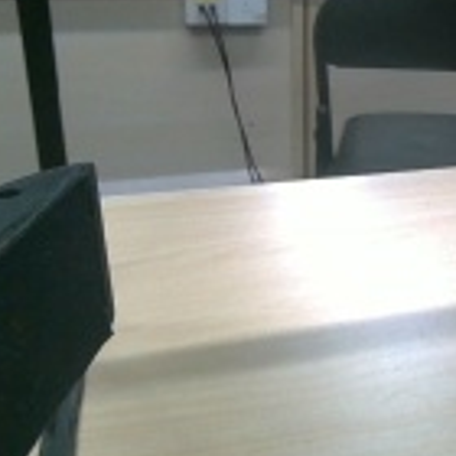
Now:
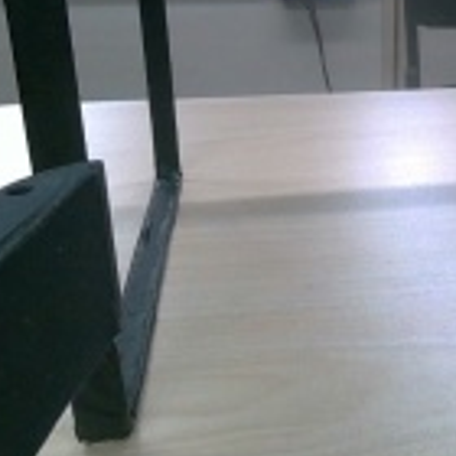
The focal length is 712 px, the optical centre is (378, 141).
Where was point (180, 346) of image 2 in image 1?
out of view
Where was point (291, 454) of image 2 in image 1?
out of view
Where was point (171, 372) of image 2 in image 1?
out of view
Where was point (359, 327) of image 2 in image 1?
out of view
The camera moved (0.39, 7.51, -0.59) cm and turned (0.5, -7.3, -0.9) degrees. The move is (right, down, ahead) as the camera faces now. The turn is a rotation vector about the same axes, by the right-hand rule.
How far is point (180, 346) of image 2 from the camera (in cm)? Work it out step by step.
In image 1: out of view, so can't triangulate
Depth by eye ≈ 23.9 cm
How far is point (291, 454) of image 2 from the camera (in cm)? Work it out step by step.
In image 1: out of view, so can't triangulate
Depth by eye ≈ 19.1 cm
